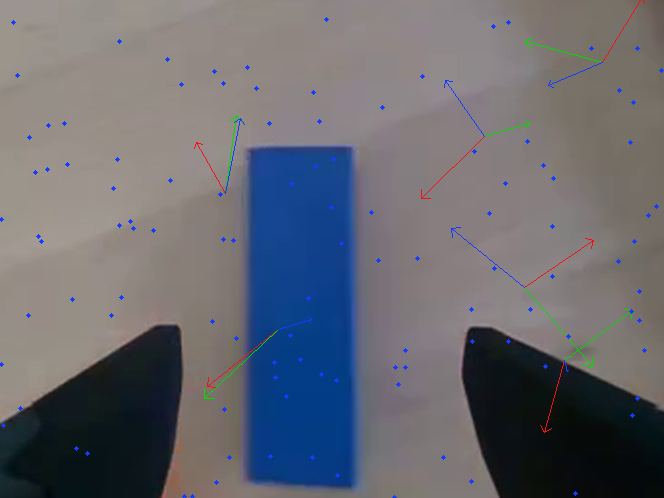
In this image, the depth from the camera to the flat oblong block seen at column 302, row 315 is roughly 12.6 centimeters.
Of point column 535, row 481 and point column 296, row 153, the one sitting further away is point column 296, row 153.
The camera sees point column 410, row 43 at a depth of 12.7 centimeters.
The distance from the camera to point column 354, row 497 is 12.3 centimeters.
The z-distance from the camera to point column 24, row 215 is 13.6 centimeters.
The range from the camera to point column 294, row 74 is 13.0 centimeters.
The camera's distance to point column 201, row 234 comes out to 13.0 centimeters.
